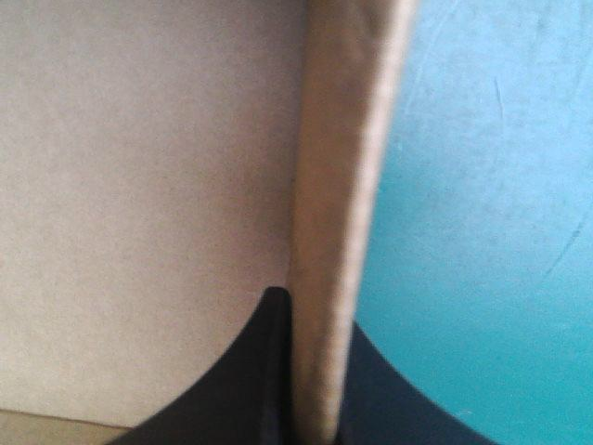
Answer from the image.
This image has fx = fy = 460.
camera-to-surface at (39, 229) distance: 6.0 inches
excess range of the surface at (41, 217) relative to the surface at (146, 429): 3.5 inches
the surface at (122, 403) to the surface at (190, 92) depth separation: 1.7 inches
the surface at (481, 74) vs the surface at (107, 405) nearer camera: the surface at (481, 74)
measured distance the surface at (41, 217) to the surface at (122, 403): 3.0 inches
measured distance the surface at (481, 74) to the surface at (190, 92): 3.5 inches
